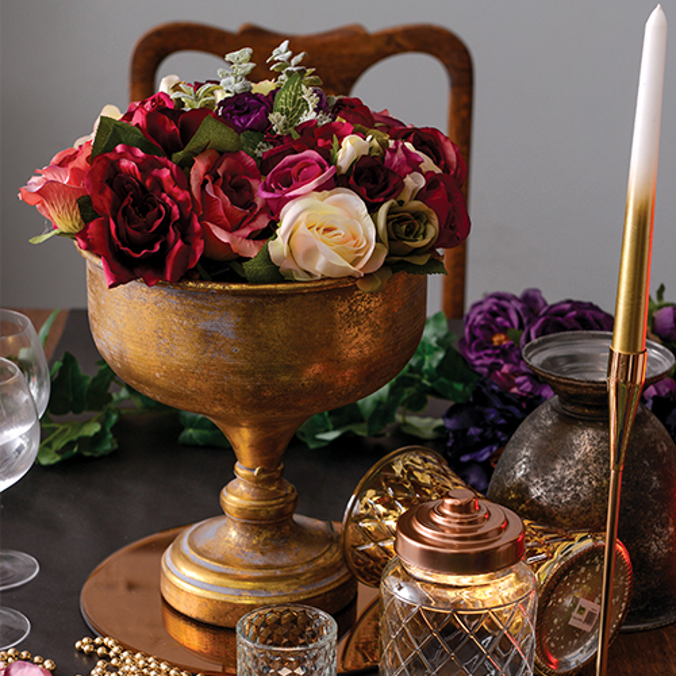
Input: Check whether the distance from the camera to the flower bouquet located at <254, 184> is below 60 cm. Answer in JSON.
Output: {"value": false}
